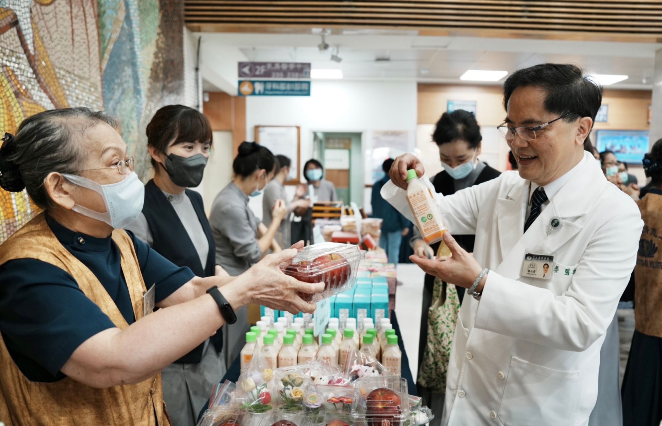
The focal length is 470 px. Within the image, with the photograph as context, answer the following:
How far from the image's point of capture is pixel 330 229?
15.4 feet

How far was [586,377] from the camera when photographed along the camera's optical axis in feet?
4.97

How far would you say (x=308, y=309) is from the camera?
4.70 ft

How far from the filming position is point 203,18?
5.43 meters

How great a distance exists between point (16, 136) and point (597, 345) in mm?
1839

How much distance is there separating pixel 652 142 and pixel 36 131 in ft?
23.1

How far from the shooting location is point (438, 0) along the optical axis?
5348 mm

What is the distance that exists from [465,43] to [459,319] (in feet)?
17.3

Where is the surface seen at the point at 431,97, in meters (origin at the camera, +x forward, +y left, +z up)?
(10.09, -2.16, 2.48)

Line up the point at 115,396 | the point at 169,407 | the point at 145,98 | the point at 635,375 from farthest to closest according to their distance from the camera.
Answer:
the point at 145,98 > the point at 635,375 > the point at 169,407 > the point at 115,396

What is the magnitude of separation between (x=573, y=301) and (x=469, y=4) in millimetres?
4889

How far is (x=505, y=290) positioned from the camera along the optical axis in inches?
54.7

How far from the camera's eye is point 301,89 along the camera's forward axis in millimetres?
6289

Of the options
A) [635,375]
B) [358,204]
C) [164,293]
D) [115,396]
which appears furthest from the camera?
[358,204]

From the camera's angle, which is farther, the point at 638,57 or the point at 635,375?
the point at 638,57

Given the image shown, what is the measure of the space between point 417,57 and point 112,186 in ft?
24.8

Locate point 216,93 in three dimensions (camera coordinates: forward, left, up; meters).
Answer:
(9.98, 2.44, 2.53)

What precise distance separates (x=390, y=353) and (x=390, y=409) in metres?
0.59

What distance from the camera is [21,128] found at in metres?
1.23

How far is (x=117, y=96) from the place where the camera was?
375 centimetres

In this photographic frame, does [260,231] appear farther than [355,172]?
No

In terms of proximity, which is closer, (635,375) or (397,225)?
(635,375)

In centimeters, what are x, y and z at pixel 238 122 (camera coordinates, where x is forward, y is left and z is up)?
(1004, 197, 194)
